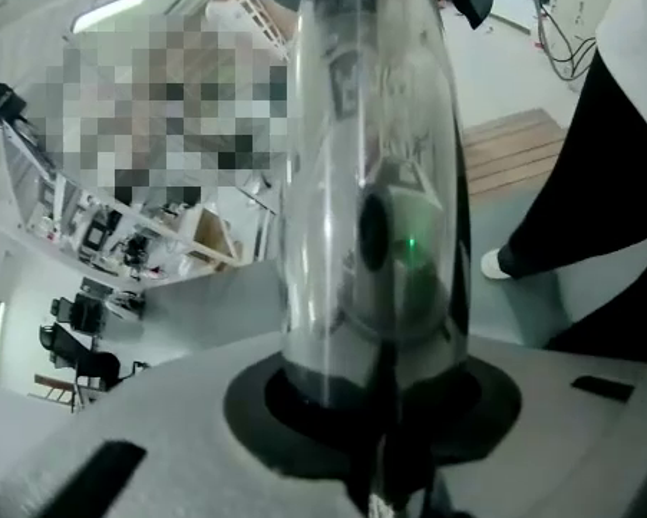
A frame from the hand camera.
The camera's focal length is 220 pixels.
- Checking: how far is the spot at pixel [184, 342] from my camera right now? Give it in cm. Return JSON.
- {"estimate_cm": 162}
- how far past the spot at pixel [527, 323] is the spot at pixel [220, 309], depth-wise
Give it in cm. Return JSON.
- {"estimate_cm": 89}
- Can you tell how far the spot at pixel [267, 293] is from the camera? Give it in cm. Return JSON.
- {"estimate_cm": 126}
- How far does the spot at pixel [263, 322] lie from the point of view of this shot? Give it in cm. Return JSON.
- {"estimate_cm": 121}
